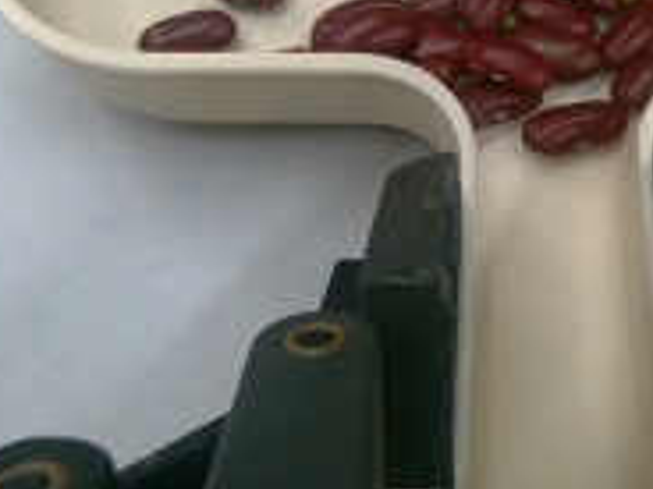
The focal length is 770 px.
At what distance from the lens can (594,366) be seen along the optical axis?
0.091 meters

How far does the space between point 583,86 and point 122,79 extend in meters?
0.064

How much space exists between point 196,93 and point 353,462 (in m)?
0.064

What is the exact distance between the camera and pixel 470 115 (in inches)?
4.15

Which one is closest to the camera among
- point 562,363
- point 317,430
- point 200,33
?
point 317,430

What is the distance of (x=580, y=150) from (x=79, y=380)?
0.080 m

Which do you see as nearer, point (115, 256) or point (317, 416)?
point (317, 416)

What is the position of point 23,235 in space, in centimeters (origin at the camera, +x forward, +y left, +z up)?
(13.2, 4.6, 0.2)

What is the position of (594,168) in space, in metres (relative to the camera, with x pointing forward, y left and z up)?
(0.102, -0.037, 0.011)

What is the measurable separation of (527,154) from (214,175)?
0.172 ft

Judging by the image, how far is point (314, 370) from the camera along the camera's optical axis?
0.215 ft

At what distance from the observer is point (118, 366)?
122 millimetres

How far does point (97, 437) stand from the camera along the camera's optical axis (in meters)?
0.119

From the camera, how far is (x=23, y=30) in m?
0.105

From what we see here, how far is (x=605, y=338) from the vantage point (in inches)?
3.63

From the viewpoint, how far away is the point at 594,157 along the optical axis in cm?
10.3

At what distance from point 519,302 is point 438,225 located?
0.073ft

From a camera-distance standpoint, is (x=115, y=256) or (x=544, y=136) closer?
(x=544, y=136)

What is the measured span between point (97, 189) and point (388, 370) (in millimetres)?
77

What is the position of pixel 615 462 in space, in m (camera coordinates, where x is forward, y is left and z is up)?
(0.086, -0.033, -0.025)

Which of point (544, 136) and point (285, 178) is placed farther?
point (285, 178)

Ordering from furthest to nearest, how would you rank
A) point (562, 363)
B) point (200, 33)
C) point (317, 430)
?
point (200, 33) > point (562, 363) > point (317, 430)

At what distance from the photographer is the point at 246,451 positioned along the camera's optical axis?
58 mm
